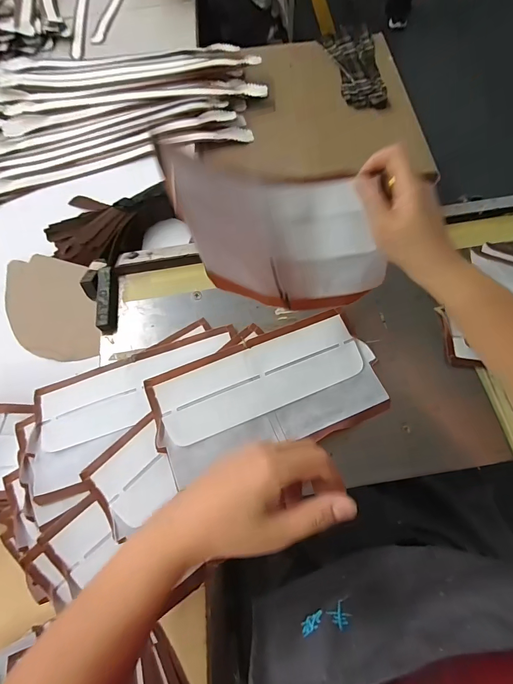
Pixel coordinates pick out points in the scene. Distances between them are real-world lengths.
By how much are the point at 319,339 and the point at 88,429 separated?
26.3 cm

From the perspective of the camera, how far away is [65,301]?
0.577m

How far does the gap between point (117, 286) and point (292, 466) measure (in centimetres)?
32.2

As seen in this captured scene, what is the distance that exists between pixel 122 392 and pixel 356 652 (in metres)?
0.297

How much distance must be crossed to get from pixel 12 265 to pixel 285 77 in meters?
0.685

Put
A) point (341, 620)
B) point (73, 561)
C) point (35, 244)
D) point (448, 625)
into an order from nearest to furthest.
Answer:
point (448, 625)
point (341, 620)
point (73, 561)
point (35, 244)

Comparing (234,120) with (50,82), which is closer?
(234,120)

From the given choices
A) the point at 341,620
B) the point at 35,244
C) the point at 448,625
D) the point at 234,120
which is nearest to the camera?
the point at 448,625

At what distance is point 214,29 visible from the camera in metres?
1.065

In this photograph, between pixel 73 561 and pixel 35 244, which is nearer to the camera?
pixel 73 561

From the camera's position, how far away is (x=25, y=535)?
328 mm

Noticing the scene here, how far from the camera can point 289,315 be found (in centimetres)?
40.7

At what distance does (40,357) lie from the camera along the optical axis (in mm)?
544

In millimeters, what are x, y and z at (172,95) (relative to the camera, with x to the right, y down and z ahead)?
(-189, -553, 784)

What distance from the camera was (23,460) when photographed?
1.165 ft

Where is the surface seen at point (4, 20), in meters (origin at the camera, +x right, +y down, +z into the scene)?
(-0.610, -0.778, 0.847)

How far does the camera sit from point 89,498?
1.085ft

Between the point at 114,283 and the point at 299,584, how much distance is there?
36.8 centimetres

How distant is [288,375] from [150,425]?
0.149 metres

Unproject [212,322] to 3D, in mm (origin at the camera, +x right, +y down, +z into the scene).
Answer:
(-51, -23, 405)

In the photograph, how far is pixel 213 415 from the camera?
1.160 feet

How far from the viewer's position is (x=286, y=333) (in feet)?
1.280

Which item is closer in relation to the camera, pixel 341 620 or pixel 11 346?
pixel 341 620
